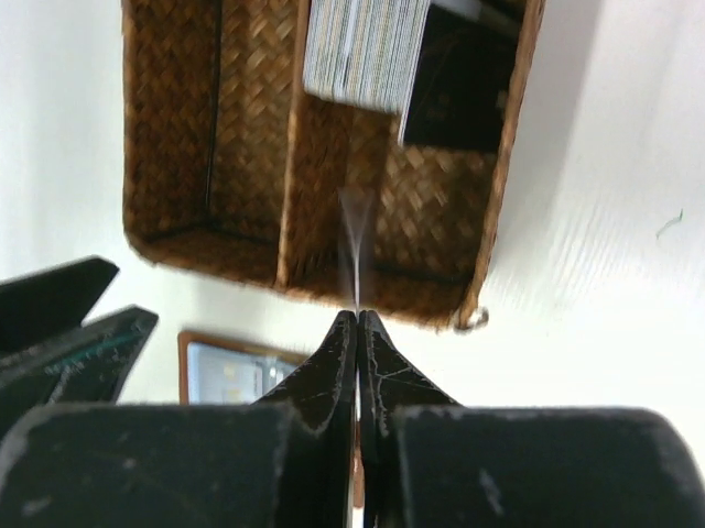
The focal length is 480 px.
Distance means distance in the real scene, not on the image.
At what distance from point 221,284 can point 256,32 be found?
0.168 metres

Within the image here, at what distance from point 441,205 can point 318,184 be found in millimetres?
75

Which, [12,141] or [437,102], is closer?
[437,102]

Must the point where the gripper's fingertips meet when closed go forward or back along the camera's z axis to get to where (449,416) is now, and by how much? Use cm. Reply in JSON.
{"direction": "back", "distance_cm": 11.7}

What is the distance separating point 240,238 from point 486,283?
0.529 feet

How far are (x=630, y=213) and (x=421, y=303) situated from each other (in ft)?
0.402

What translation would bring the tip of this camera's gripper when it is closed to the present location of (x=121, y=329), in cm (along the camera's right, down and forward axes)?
(-9.4, 0.9, 4.3)

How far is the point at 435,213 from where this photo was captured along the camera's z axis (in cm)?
28.0

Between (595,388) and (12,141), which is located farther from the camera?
(12,141)

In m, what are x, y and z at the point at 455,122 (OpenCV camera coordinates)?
(0.046, -0.063, 0.212)

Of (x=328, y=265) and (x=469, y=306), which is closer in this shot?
(x=469, y=306)

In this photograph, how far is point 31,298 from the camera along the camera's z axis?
0.738ft

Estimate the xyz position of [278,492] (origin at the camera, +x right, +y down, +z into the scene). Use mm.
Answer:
(-5, 15, 32)

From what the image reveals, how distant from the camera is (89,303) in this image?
0.242m

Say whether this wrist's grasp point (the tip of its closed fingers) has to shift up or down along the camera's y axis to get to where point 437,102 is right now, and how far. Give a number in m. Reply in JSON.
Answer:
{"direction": "up", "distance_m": 0.085}

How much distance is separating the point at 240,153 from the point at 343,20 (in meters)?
0.137

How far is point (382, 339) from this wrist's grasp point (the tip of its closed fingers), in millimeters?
35

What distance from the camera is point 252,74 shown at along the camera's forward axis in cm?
29.6

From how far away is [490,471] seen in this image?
0.030m

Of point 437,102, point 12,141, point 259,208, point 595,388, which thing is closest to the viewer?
point 437,102

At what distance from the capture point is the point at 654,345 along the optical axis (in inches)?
10.31

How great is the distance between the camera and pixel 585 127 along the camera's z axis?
24.8cm

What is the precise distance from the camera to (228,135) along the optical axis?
0.312 metres

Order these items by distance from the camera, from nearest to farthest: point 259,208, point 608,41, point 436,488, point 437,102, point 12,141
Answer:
point 436,488
point 437,102
point 608,41
point 259,208
point 12,141

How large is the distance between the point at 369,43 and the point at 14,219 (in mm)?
351

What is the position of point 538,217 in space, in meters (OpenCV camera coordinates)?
(0.105, -0.026, 0.266)

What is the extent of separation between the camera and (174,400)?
15.12 inches
